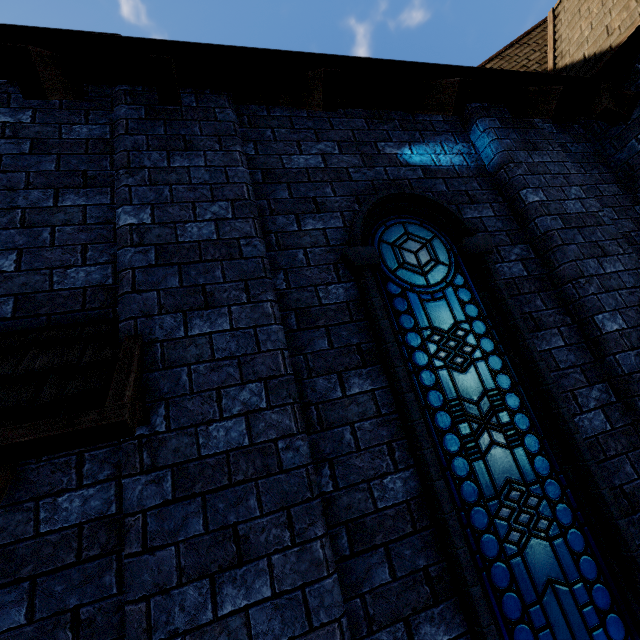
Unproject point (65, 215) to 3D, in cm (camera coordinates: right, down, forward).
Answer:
(-197, -81, 247)

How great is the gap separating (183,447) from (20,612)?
1.04 metres

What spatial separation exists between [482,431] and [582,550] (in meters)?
1.00

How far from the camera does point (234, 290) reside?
7.47 ft

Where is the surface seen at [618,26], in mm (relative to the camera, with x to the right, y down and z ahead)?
(3688, -3626, 3953)

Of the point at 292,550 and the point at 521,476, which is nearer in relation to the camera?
the point at 292,550

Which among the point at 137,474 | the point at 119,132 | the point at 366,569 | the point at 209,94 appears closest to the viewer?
the point at 137,474

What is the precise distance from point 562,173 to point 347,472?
406 cm

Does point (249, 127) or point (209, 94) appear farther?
point (249, 127)

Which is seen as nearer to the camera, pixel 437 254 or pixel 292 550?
pixel 292 550

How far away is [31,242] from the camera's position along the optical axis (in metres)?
2.34

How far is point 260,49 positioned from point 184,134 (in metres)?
1.03

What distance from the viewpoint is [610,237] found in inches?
133

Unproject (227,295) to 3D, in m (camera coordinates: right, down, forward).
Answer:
(-0.65, -0.17, 2.25)

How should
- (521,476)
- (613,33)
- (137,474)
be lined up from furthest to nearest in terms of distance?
(613,33) → (521,476) → (137,474)

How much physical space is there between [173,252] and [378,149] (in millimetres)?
2526

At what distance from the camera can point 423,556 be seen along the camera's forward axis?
2035mm

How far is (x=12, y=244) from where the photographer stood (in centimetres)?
230

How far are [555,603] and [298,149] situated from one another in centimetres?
419

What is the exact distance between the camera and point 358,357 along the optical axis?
2.49m

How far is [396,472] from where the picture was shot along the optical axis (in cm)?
221

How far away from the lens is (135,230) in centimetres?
231

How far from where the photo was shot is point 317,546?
176 centimetres
